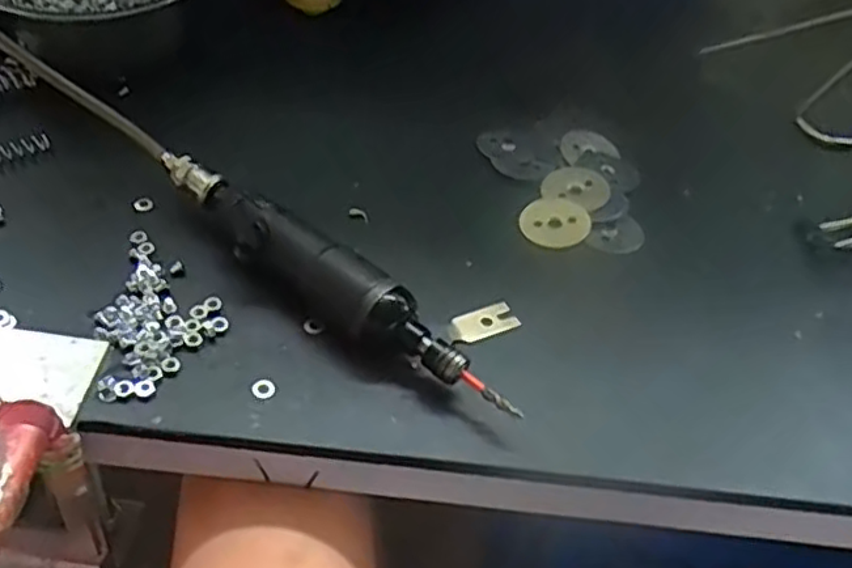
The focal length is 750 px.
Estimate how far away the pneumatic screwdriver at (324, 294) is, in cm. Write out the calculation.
Opposite edges: (161, 156), (521, 416)
Actual span parallel to the image plane: about 25.6 cm
Span in the image = sqrt((521 - 161)^2 + (416 - 156)^2) = 444 px
Depth = focal length * actual span / span in the image = 750 * 25.6 / 444 = 43.2 cm
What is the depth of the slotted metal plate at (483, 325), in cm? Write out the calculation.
Opposite edges: (449, 338), (516, 316)
Actual span parallel to the image plane: about 4.2 cm
Span in the image = sqrt((516 - 449)^2 + (338 - 316)^2) = 71 px
Depth = focal length * actual span / span in the image = 750 * 4.2 / 71 = 44.4 cm
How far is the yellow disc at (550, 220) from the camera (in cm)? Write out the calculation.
Opposite edges: (517, 223), (592, 223)
Actual span parallel to the image plane: about 5.0 cm
Span in the image = 592 - 517 = 75 px
Depth = focal length * actual span / span in the image = 750 * 5.0 / 75 = 50.0 cm
